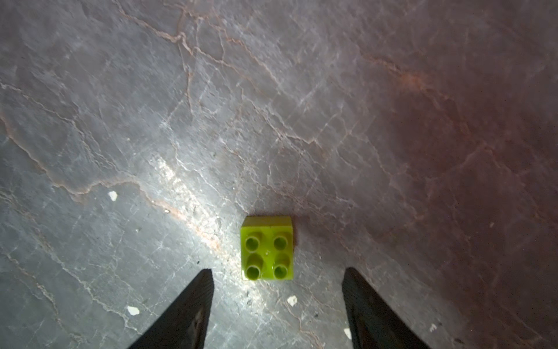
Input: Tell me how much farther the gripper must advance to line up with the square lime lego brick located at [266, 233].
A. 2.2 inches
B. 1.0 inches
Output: B
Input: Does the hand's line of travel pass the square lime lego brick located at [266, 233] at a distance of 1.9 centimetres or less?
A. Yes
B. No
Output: A
